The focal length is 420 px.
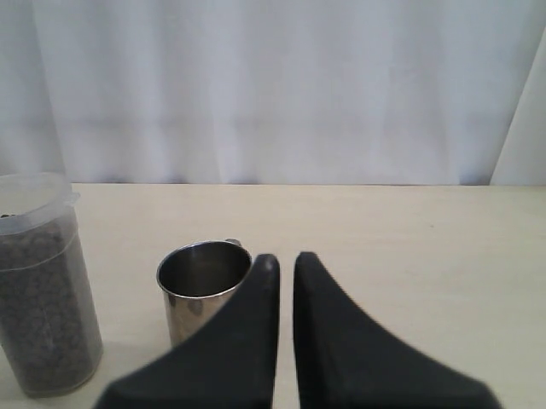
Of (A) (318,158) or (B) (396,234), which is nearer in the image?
(B) (396,234)

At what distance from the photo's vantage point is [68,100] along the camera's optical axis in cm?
71.5

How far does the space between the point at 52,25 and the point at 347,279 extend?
583mm

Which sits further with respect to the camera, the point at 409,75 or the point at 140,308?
the point at 409,75

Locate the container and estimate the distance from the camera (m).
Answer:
[43, 290], 0.316 m

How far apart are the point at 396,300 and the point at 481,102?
1.306 feet

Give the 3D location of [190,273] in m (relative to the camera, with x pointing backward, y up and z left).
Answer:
(-0.385, -0.078, 0.075)

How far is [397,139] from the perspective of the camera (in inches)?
28.50

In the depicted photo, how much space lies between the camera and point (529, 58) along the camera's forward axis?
2.148ft

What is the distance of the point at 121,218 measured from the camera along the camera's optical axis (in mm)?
653

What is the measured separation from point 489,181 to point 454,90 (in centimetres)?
18.8

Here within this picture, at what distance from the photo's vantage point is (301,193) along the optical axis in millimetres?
730

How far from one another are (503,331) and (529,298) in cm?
7.5

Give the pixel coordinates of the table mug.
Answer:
(195, 286)

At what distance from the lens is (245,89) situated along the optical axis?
69.3cm

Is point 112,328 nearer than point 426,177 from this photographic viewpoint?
Yes

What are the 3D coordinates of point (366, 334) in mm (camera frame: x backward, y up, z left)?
(-74, -26, -17)

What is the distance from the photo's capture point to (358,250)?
565 millimetres

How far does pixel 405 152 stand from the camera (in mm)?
736
